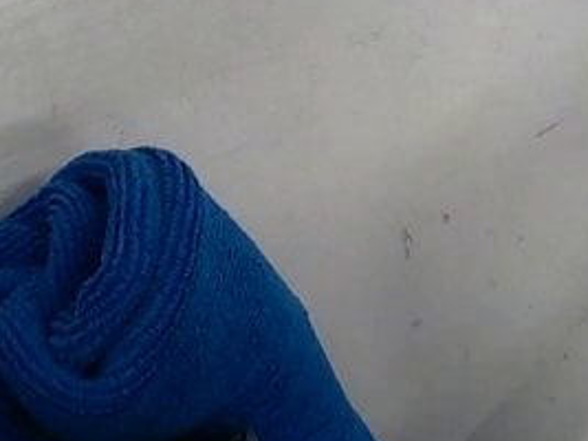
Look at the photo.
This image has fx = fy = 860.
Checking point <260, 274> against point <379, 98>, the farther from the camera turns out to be point <379, 98>.
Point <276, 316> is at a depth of 14.5 cm.
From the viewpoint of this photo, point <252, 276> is 14.2 cm away.
